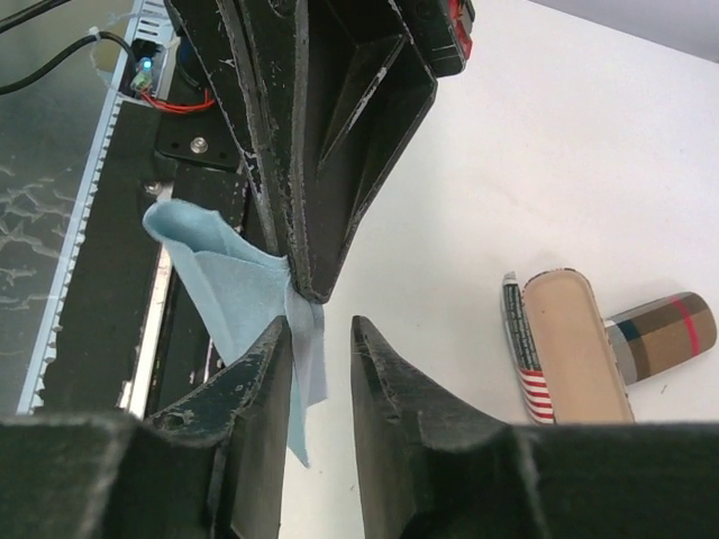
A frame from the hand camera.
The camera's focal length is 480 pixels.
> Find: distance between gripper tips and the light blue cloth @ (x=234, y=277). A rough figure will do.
I'd put it at 0.03 m.
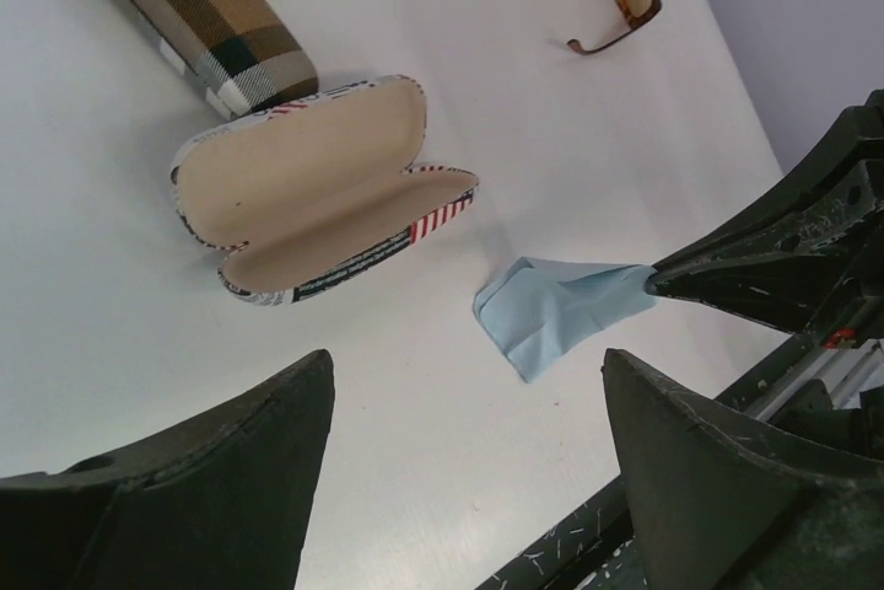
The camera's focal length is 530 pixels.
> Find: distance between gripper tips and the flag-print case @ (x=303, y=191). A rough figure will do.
I'd put it at 0.19 m.
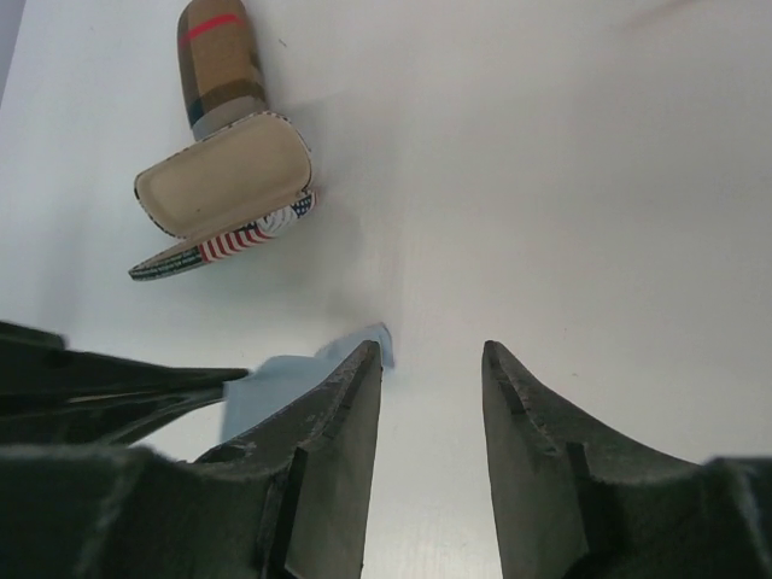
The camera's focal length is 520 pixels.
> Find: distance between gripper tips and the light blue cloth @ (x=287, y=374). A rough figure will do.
I'd put it at 0.12 m.
